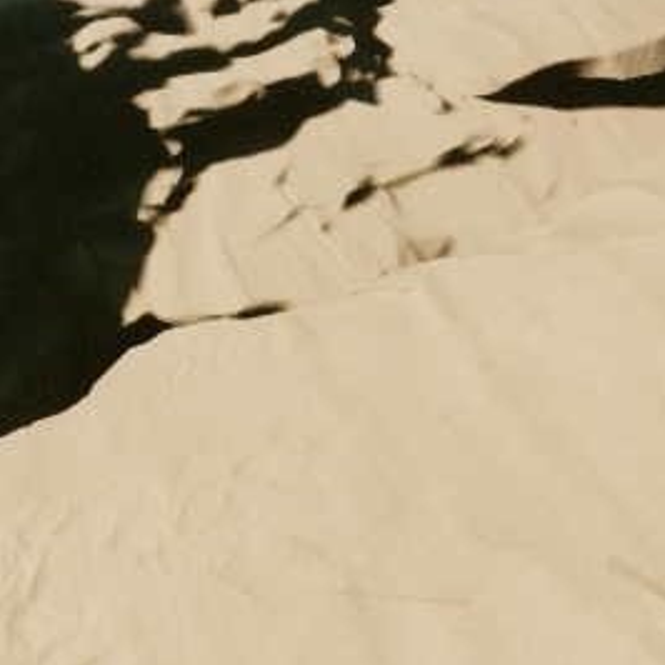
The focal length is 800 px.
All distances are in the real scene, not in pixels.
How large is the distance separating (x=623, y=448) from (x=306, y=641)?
1746mm

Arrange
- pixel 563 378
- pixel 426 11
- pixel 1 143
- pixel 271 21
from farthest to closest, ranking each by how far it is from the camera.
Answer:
pixel 426 11
pixel 271 21
pixel 1 143
pixel 563 378

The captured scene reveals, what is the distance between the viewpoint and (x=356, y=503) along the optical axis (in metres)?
4.89

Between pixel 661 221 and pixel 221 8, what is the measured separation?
34.1 feet

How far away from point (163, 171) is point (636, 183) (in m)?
7.95

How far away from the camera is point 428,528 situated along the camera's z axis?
4.49 metres

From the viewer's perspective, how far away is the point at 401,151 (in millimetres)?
13782

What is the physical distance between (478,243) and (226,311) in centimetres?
420

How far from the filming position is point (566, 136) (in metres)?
14.2

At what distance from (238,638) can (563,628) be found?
1.45 m

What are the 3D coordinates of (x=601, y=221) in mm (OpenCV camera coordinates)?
(2245, -1009, 7691)

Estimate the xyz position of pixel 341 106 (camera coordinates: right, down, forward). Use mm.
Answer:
(40, -4004, 14228)

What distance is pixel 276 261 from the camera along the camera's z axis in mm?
12434

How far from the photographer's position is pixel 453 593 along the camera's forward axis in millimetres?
4064

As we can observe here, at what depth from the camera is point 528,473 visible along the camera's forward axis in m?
4.52

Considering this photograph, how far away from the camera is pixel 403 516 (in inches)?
183

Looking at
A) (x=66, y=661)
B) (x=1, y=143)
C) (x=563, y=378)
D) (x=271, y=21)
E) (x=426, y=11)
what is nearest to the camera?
(x=66, y=661)

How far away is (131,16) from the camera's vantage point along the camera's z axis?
14074mm

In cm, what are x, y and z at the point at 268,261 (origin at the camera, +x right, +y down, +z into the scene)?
(-107, -113, 1244)

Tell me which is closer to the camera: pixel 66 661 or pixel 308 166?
pixel 66 661

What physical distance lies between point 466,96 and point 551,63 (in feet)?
4.64

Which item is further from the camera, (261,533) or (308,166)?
(308,166)
